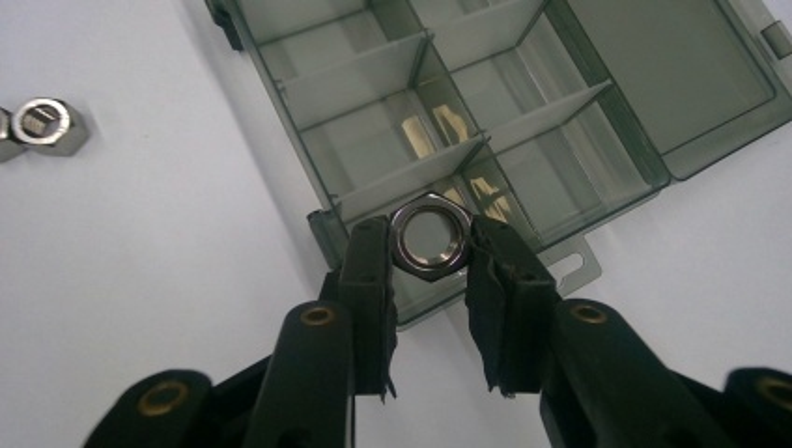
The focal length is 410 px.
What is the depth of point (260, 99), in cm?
19.0
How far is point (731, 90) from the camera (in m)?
0.22
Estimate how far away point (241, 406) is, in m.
0.06
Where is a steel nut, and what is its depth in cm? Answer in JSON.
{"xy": [47, 126], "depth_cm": 16.9}
